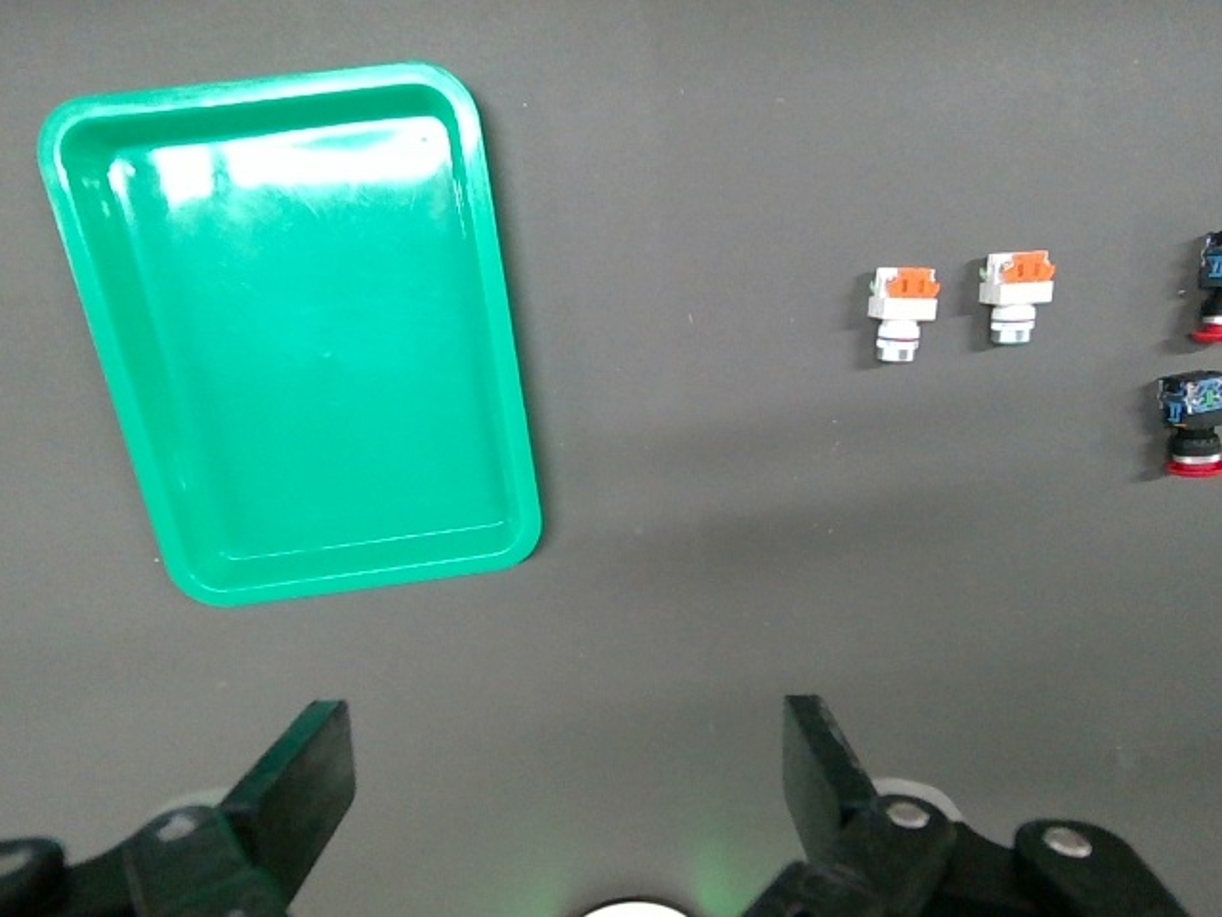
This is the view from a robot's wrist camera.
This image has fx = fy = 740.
Width-wise, the tray at <281, 243> comes in at 0.26 meters.
The camera is separated from the tray at <281, 243> by 0.48 meters.
